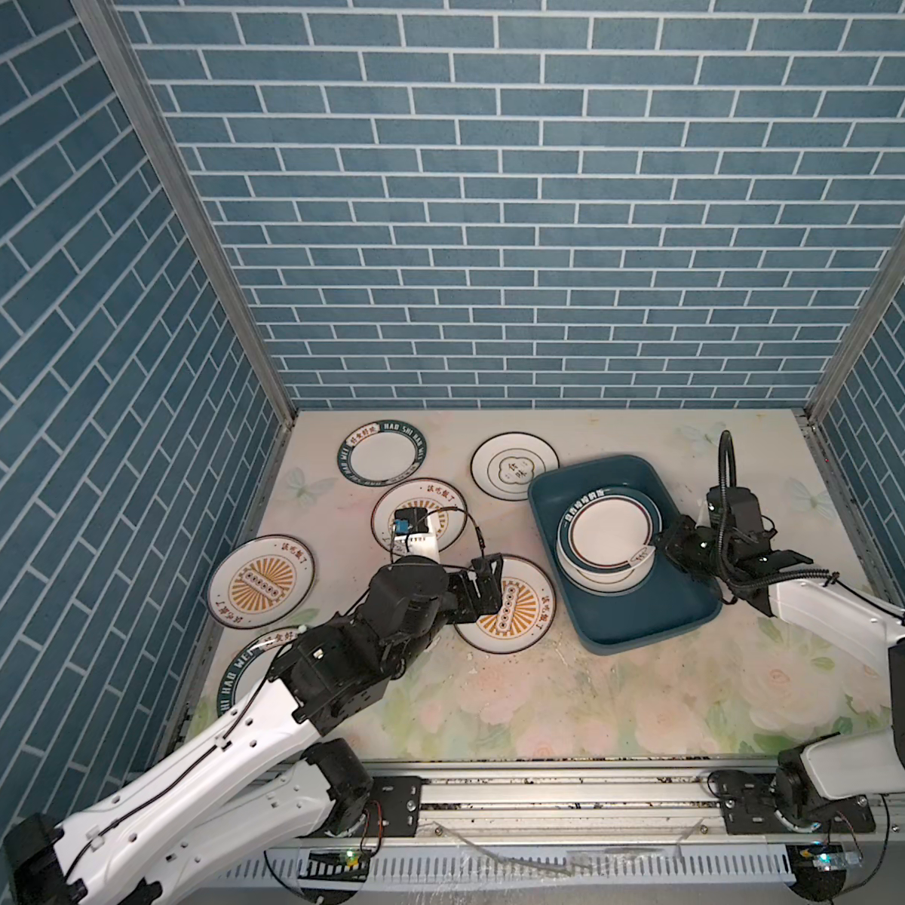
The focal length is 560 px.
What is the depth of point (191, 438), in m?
0.937
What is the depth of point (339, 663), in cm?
50.8
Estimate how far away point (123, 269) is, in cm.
78.7
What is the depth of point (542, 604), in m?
0.940
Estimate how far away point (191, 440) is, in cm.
93.7
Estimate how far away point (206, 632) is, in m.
0.968
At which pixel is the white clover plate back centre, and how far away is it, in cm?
(503, 465), 114.2 cm
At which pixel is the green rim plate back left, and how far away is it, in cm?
(378, 452), 116.7 cm
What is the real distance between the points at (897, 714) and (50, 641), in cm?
89.4
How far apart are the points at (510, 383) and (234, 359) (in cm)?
55.9
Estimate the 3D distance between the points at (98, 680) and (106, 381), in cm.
39.4
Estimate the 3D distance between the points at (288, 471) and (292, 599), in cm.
30.6
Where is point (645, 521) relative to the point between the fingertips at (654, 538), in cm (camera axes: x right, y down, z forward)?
-0.7, -2.3, 4.1
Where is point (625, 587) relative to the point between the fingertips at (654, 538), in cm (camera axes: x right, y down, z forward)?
-4.4, 8.6, 2.0
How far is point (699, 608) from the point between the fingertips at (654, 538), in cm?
14.3
